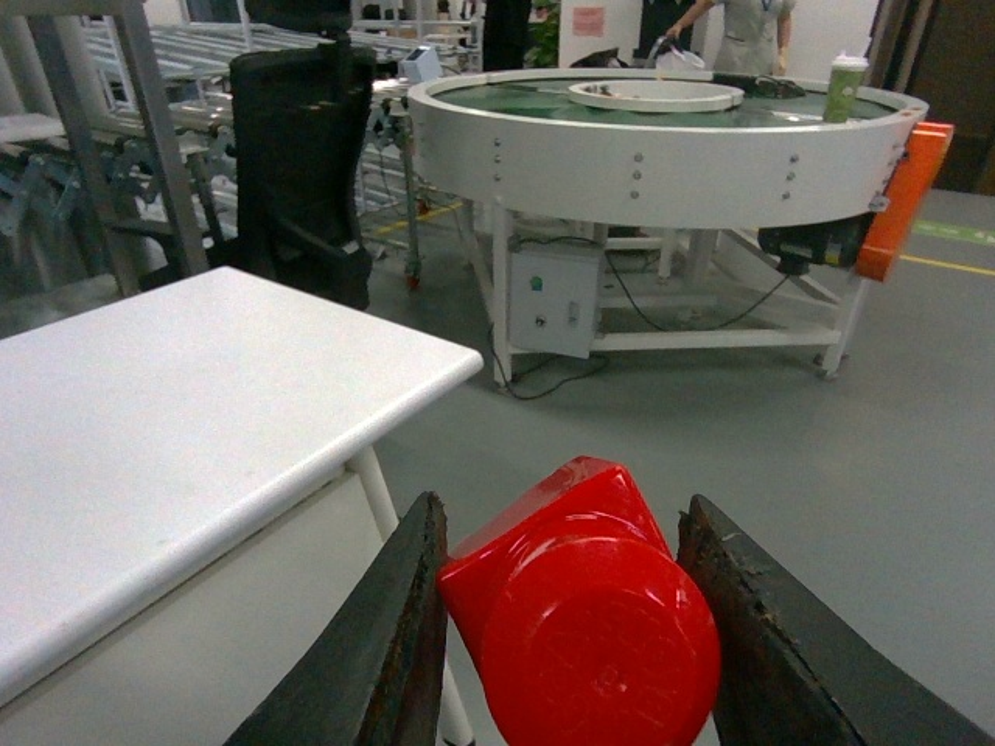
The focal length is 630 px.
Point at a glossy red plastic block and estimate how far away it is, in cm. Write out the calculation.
Pixel: (588, 633)
Opposite edges: (486, 688), (683, 570)
Apparent size = √((683 − 486)² + (688 − 570)²) = 230 px
Real size ≈ 2.6 cm
Depth = focal length × real size / apparent size = 630 × 2.6 / 230 = 7.1 cm
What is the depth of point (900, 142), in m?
1.696
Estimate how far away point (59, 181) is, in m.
1.551
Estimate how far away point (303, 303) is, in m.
0.808
